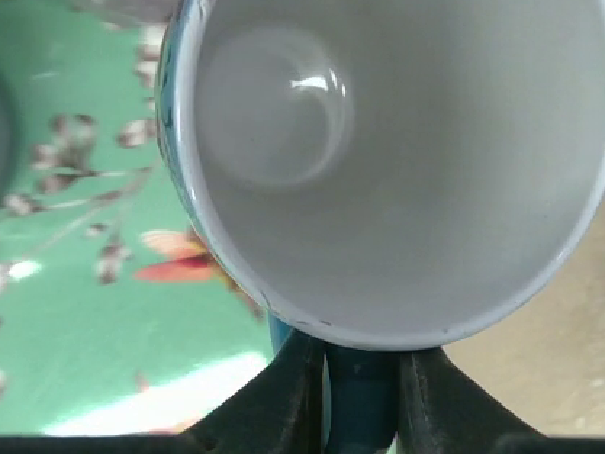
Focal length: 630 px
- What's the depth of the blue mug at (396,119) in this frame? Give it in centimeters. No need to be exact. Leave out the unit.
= 15
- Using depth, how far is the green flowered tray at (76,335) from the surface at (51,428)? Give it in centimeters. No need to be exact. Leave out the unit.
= 5
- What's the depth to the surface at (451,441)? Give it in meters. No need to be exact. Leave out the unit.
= 0.07
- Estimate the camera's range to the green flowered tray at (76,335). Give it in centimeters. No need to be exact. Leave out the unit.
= 32
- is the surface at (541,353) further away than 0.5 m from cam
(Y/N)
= N.
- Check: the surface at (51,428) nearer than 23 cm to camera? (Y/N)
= N.
